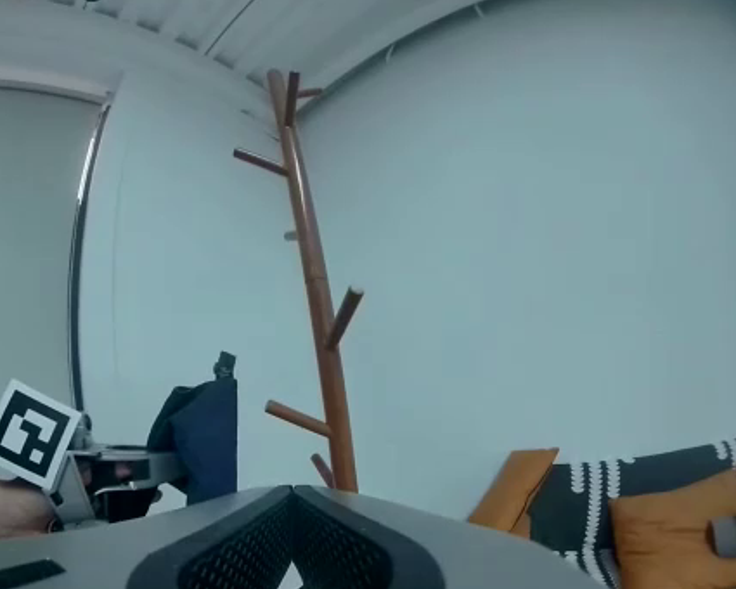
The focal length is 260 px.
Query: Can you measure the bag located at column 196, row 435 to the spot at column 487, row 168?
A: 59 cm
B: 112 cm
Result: B
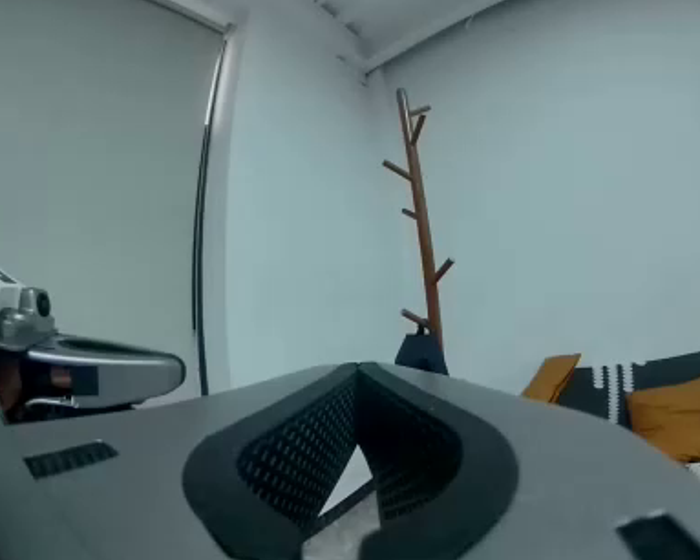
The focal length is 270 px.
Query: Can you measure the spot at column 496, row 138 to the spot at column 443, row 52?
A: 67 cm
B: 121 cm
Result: A
